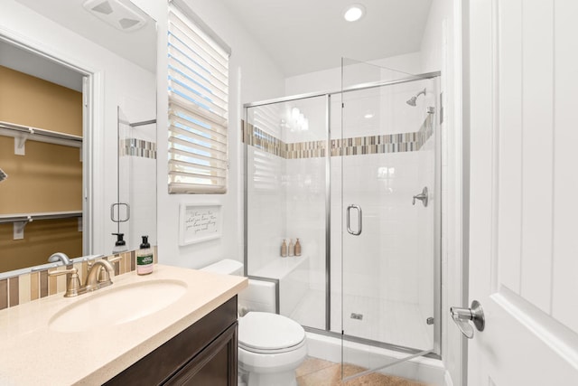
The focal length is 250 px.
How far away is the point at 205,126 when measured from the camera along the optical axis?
5.47 feet

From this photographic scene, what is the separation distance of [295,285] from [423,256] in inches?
44.3

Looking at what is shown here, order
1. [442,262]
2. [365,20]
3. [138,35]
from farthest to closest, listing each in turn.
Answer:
[365,20], [442,262], [138,35]

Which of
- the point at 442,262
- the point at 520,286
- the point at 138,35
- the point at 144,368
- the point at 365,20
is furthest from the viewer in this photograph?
the point at 365,20

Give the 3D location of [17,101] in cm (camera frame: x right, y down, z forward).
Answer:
(-87, -29, 79)

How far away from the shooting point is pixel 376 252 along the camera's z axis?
5.84 feet

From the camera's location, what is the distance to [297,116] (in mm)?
2500

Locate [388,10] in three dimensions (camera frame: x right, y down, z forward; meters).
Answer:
(0.78, -1.43, 1.94)

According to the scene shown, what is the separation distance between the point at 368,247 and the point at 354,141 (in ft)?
2.53

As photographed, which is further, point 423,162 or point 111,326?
point 423,162

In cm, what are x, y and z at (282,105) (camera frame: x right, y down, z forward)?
(-7, -85, 241)

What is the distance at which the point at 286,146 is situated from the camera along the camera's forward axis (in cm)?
262

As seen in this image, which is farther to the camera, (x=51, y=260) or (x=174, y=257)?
(x=174, y=257)

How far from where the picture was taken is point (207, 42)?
1679 millimetres

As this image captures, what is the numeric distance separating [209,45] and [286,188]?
4.69 ft

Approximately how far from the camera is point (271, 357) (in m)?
1.24

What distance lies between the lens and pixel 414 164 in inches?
68.8

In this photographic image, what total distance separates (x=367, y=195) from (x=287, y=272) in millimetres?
1019

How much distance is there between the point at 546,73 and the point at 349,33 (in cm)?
227

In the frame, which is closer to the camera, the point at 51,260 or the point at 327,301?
the point at 51,260

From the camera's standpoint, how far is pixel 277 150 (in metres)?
2.55

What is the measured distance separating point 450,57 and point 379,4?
32.0 inches

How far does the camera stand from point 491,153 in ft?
1.73
